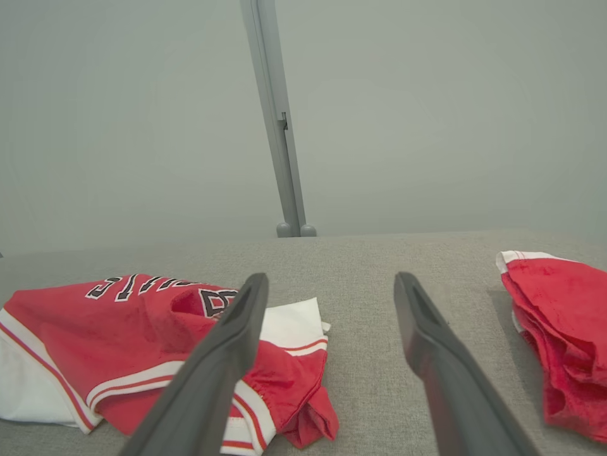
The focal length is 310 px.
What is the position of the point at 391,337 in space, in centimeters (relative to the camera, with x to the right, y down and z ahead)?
(7.7, 9.7, 26.5)

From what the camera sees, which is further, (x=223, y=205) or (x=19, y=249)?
(x=19, y=249)

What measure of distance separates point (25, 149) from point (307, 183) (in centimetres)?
74.2

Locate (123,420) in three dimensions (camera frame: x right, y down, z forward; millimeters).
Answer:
(-123, 131, 207)

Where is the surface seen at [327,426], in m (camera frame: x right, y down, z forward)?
(0.014, 0.122, 0.182)

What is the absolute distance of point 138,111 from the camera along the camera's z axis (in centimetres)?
75.1

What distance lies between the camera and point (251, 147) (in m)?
0.74

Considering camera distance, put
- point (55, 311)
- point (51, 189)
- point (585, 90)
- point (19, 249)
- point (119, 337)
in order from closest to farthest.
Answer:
point (119, 337), point (55, 311), point (585, 90), point (51, 189), point (19, 249)

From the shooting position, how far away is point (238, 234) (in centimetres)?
86.3

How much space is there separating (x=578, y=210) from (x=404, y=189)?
0.39m

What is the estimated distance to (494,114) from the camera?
59.7cm

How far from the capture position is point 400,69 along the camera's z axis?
1.964 feet

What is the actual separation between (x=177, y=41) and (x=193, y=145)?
20.7 cm

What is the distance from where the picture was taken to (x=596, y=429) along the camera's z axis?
16.1cm

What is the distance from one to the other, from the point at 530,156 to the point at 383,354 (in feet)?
1.95

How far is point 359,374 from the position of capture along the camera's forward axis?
0.24 meters

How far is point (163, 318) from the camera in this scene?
8.52 inches

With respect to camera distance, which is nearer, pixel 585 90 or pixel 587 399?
pixel 587 399

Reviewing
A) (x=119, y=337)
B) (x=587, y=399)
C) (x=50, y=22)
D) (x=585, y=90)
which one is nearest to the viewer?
(x=587, y=399)

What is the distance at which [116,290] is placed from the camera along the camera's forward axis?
10.58 inches

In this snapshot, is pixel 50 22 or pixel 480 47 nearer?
pixel 480 47

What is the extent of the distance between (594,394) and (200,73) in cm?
77.8

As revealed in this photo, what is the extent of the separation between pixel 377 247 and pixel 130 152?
0.68 metres
